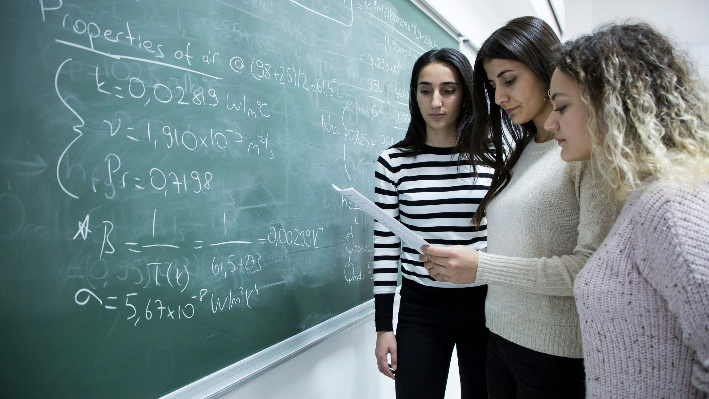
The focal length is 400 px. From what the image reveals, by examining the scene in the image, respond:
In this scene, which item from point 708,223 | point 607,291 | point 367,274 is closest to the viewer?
point 708,223

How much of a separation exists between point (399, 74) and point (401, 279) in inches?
40.4

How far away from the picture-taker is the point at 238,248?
1.19 metres

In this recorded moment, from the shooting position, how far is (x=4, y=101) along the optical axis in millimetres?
771

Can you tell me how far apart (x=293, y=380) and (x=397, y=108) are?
134 centimetres

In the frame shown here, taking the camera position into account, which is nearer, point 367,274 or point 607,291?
point 607,291

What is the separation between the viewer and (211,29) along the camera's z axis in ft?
3.67

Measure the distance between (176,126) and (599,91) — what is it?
97 centimetres

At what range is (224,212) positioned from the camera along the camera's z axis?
1.15 metres

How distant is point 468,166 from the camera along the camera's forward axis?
4.68 feet

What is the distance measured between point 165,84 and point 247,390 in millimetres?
922

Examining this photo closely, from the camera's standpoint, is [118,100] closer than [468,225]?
Yes

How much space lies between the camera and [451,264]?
107cm

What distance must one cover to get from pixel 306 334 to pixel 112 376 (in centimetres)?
65

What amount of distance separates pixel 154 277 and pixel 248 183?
370 mm

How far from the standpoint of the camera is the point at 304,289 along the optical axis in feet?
4.66

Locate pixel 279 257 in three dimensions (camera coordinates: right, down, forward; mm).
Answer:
(-247, 189, 1317)

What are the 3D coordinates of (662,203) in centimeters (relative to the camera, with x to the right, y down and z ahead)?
(47, 1, 62)

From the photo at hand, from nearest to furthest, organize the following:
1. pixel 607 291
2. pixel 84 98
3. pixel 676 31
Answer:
pixel 607 291 < pixel 84 98 < pixel 676 31

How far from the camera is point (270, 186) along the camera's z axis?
128cm

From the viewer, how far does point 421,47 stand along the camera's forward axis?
2.21m

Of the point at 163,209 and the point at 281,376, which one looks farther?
the point at 281,376

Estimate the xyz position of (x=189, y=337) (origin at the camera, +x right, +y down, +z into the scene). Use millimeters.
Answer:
(-443, 372, 1075)
